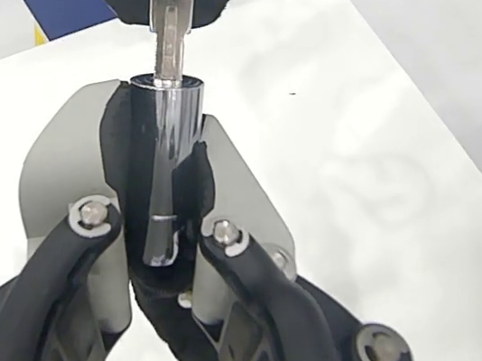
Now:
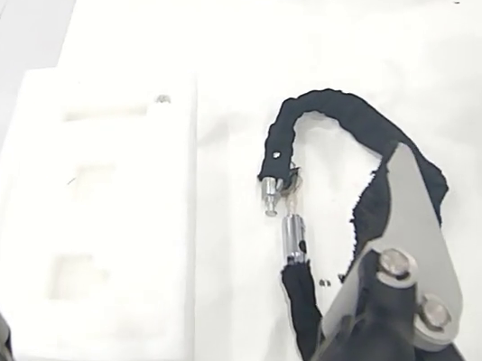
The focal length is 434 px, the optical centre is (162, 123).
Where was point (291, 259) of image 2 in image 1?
out of view
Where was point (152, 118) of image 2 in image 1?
out of view
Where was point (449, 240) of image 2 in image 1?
out of view
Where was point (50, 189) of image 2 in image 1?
out of view
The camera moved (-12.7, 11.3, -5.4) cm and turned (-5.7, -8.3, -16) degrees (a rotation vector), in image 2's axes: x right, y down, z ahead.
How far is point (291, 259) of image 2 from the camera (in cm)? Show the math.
Same point in image 1: out of view, so can't triangulate
Depth by eye ≈ 36.4 cm
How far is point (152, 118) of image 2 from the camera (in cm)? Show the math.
Same point in image 1: out of view, so can't triangulate
Depth by eye ≈ 44.8 cm
